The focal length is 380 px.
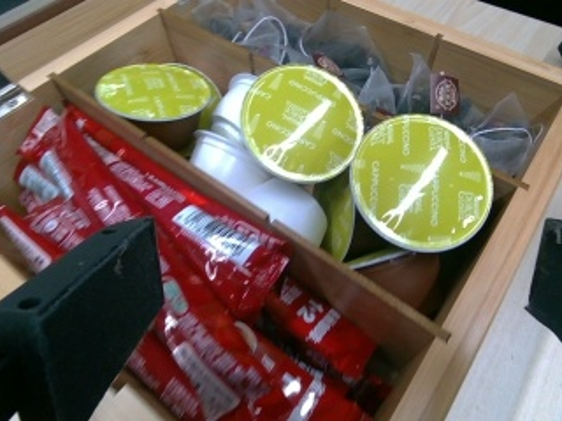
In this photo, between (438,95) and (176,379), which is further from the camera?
(438,95)

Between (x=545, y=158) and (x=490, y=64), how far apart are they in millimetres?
65

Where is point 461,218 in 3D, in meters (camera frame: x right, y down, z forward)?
(0.065, 0.003, 0.132)

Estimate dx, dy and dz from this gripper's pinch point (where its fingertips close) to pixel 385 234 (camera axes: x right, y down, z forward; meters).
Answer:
(0.018, 0.001, 0.019)

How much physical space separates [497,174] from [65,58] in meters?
0.21

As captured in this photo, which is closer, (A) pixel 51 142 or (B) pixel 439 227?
(B) pixel 439 227

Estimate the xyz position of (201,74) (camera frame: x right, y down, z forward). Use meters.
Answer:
(-0.045, -0.077, 0.220)

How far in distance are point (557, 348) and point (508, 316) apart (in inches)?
1.00

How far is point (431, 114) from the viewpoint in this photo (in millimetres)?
194

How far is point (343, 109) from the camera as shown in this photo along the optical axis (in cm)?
16.5

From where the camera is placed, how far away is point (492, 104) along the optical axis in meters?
0.20

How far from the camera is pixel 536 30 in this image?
310mm

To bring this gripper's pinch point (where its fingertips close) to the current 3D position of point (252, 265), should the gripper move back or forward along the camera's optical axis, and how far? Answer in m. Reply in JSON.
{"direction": "forward", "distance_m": 0.024}

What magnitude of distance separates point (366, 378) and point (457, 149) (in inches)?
3.75

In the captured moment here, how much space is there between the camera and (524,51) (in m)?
0.30

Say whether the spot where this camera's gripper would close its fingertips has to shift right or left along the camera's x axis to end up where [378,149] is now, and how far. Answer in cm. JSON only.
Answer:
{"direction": "right", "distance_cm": 1.8}

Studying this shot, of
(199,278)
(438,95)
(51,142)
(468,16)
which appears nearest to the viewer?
(199,278)

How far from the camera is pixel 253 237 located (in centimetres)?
14.2

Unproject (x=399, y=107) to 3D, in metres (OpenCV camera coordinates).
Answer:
(0.064, -0.055, 0.200)

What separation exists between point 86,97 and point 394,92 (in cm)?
15.4

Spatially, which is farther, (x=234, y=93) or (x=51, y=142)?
(x=234, y=93)

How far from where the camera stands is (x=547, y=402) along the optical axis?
0.537 feet

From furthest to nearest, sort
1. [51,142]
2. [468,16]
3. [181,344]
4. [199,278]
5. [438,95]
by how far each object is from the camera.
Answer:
[468,16], [438,95], [51,142], [199,278], [181,344]

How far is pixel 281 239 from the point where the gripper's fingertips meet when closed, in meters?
0.04

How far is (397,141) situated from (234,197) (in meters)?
0.07

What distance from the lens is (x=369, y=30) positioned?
21.6cm

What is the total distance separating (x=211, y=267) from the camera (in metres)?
0.14
